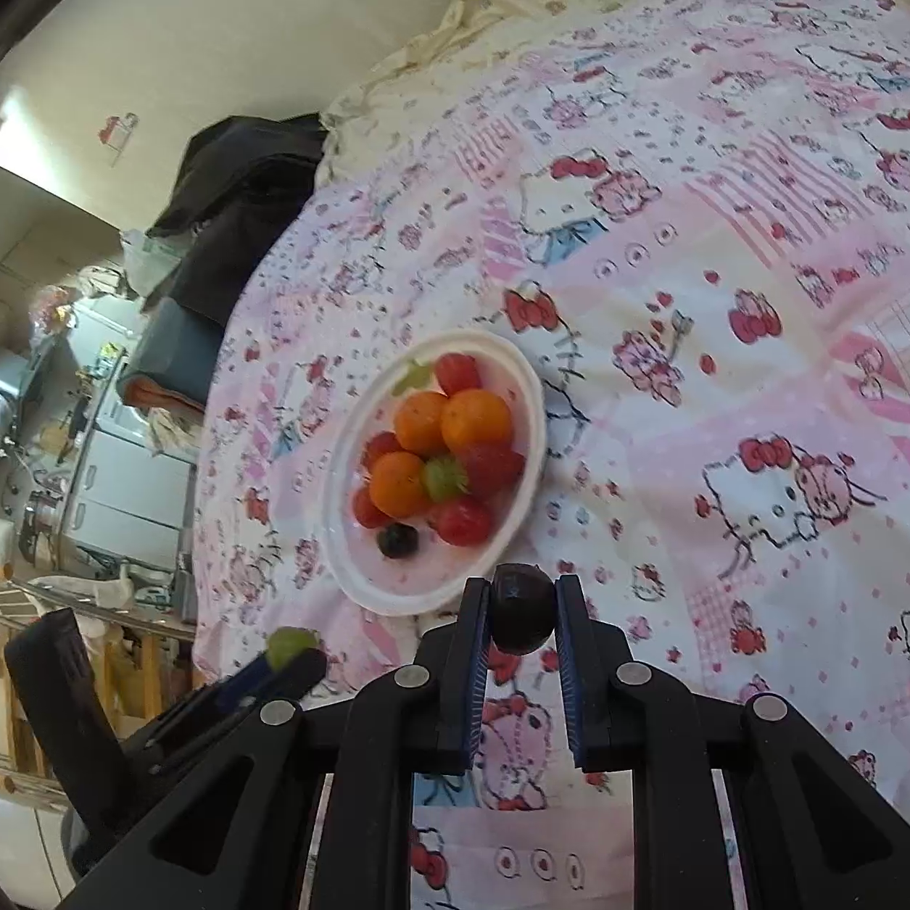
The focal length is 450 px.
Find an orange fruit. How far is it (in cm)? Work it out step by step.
Location: (477, 420)
Opposite edges: (440, 425), (511, 412)
Apparent size = sqrt((511 - 440)**2 + (425 - 412)**2) = 72 px
Real size ~ 4.3 cm
Depth = focal length * real size / apparent size = 450 * 4.3 / 72 = 26.9 cm
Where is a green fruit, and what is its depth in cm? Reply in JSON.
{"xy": [291, 642], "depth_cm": 19.9}
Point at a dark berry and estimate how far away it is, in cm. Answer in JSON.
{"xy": [397, 541], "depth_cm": 28.1}
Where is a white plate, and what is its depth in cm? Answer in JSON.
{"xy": [389, 590], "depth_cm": 27.4}
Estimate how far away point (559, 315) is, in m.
0.261
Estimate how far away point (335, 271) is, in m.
0.496
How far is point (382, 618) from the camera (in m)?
0.278
